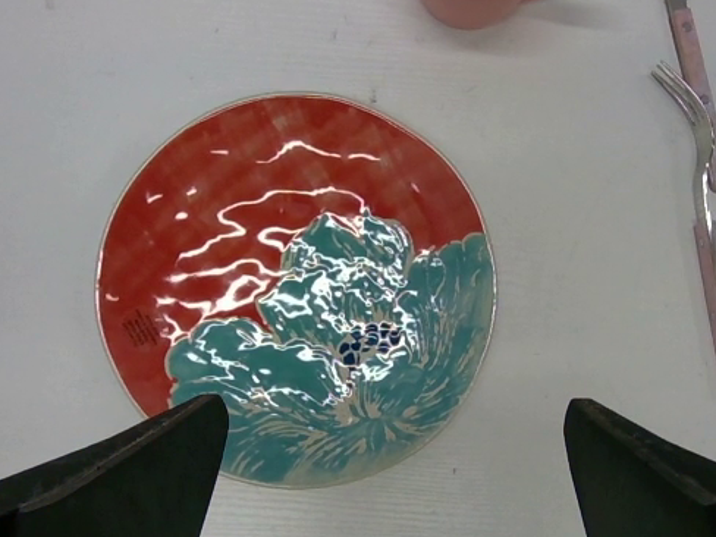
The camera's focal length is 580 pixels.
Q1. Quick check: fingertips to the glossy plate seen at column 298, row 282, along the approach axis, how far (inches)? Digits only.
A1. 6.0

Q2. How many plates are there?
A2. One plate.

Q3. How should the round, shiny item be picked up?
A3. Grip it gently by its rim and keep it level, as it may be slippery or breakable.

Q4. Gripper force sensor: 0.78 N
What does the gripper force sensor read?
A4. The gripper force sensor reads 0.78 N.

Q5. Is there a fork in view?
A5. Yes, at the right.

